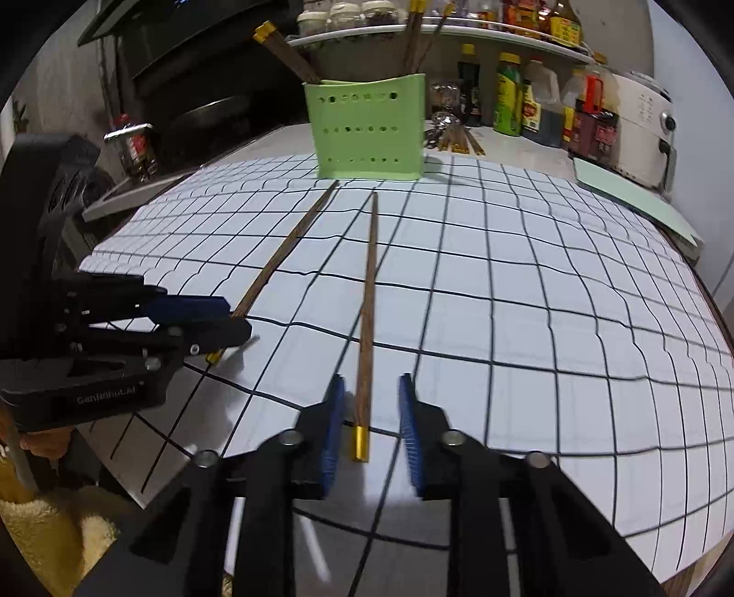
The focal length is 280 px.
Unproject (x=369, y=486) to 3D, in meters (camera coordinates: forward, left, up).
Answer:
(0.103, 0.000, -0.073)

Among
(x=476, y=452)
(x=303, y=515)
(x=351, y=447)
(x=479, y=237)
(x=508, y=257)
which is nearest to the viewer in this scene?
(x=476, y=452)

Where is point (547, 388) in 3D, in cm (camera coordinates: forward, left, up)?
(12.4, -9.3, -4.0)

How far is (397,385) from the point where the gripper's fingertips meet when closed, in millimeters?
14

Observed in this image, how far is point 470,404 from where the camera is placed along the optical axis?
12.5 centimetres

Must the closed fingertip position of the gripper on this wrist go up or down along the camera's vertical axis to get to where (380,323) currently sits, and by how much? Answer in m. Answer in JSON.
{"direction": "up", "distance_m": 0.031}

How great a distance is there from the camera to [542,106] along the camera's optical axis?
1.493ft

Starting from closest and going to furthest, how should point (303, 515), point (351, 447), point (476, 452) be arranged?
point (476, 452)
point (303, 515)
point (351, 447)

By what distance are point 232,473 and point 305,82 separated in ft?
1.211

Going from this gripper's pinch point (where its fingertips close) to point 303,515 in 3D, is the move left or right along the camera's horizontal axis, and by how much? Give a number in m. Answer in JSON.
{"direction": "left", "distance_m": 0.029}

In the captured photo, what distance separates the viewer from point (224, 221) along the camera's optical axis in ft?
0.918

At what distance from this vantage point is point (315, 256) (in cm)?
21.2

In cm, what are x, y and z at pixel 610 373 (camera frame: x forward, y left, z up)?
(12.1, -14.4, -3.6)

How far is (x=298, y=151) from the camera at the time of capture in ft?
1.541

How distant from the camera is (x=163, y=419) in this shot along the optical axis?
0.123 meters

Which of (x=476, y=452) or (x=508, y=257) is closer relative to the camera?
(x=476, y=452)

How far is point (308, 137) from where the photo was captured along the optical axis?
57.7 centimetres

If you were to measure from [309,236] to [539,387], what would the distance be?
0.205 metres

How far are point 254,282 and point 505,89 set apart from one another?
2.414 ft

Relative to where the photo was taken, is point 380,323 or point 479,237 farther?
point 479,237

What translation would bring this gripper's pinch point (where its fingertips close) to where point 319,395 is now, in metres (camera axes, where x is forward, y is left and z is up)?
(0.005, 0.026, -0.004)

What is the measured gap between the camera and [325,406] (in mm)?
95

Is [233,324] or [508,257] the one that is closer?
[233,324]

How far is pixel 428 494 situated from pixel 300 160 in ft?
1.578

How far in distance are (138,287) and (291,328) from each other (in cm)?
10.3

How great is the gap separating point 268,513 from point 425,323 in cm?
13.1

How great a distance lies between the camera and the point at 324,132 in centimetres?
29.2
